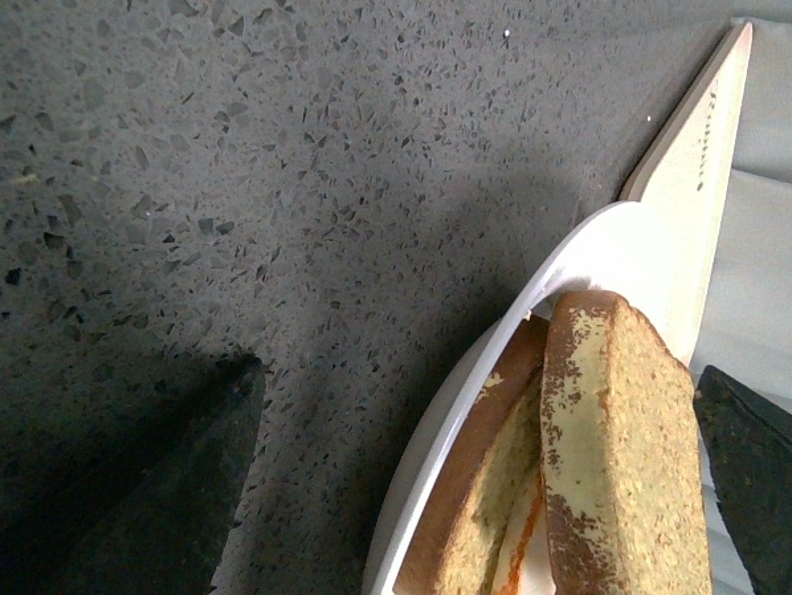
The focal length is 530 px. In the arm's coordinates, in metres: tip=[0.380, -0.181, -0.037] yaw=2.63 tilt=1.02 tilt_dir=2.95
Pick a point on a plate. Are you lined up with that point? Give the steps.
Plate: pixel (616, 251)
Where the gripper would land if it went straight down: (470, 378)
Error right in the picture ≈ 0.091 m
Error up in the picture ≈ 0.012 m
Picture right, in the arm's axes = (cos(yaw), sin(yaw)) = (cos(2.63), sin(2.63)) = (-0.872, 0.490)
Picture up, in the arm's axes = (-sin(yaw), cos(yaw)) = (-0.490, -0.872)
Move = error right · picture right + error up · picture up = 0.091 · (-0.872, 0.490) + 0.012 · (-0.490, -0.872) = (-0.085, 0.034) m
New position = tip + move = (0.380, -0.181) + (-0.085, 0.034) = (0.295, -0.147) m
Length of the move = √((-0.085)² + 0.034²) = 0.092 m
Lined up (within 0.02 m)? 0.092 ≥ 0.02, so no
